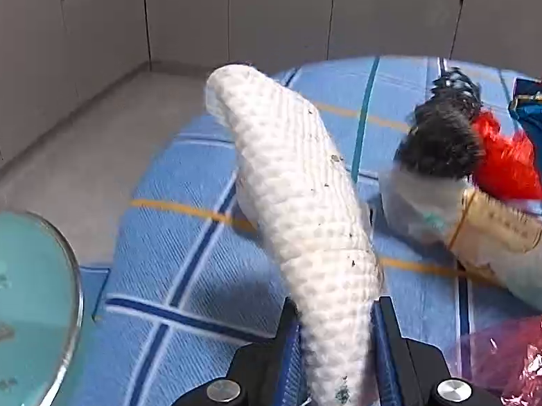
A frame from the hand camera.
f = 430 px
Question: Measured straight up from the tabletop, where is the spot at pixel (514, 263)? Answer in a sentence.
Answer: It's 2.9 centimetres up.

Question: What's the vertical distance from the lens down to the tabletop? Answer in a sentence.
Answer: It's 17.8 centimetres up.

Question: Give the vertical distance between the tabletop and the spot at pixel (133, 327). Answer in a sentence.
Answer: It's 0.0 centimetres up.

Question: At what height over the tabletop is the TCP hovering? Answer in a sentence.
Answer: The drop is 7.0 centimetres.

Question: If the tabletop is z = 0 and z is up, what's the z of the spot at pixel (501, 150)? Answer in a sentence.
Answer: Its height is 4.3 centimetres.

